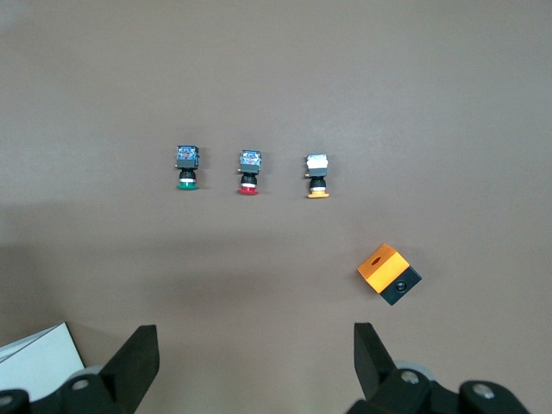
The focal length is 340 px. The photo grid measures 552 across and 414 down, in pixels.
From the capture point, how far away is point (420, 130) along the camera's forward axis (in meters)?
0.612

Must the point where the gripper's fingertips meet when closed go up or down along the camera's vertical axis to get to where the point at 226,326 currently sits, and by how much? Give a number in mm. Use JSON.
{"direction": "down", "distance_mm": 174}

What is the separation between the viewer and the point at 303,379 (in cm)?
66.7

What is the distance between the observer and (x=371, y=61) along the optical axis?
1.976 feet

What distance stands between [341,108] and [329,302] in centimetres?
36.9

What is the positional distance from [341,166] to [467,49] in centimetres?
30.7

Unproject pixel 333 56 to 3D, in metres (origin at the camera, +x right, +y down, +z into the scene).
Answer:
(0.100, -0.276, 0.603)

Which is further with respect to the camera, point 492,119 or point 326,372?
point 326,372

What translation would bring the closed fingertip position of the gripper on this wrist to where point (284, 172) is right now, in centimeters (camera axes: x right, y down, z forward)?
(2.2, -12.8, 46.3)

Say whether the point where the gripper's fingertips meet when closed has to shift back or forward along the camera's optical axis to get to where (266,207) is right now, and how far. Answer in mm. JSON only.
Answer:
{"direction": "forward", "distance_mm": 471}

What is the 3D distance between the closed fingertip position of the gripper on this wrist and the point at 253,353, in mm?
552

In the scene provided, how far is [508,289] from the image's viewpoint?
2.084 feet

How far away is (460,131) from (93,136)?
68.6 centimetres

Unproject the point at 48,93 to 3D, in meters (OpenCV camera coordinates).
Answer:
(-0.434, -0.217, 0.626)

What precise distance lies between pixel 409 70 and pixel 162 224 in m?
0.542

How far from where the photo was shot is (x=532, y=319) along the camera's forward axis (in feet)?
2.099

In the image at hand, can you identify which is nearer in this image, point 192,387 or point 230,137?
point 230,137

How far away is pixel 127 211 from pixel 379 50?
1.833 feet

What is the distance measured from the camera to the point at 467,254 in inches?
24.84

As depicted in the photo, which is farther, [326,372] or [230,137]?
[326,372]

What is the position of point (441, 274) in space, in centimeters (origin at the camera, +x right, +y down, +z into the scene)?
(31.3, 12.7, 63.6)

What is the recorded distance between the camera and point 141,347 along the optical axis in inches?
5.31

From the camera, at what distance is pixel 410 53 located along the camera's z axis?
599mm

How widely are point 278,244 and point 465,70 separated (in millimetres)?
467

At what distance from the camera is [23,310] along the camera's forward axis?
0.667 metres
